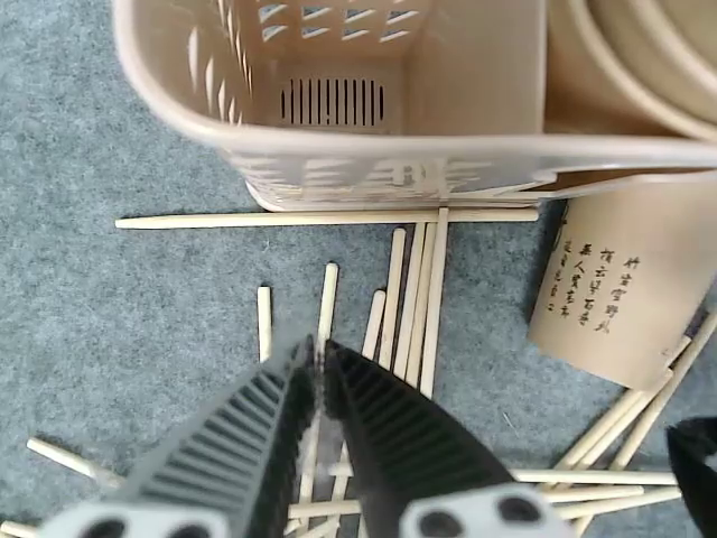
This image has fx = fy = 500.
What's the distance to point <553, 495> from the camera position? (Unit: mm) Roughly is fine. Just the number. 243
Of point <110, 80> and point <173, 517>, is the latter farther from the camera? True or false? false
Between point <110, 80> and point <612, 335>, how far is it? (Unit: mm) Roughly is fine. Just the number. 236
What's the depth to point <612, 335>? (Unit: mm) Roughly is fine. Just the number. 199
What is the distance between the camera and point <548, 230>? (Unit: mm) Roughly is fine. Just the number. 245
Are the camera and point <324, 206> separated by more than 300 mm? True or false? false
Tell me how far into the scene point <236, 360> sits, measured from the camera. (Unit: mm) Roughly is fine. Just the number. 233
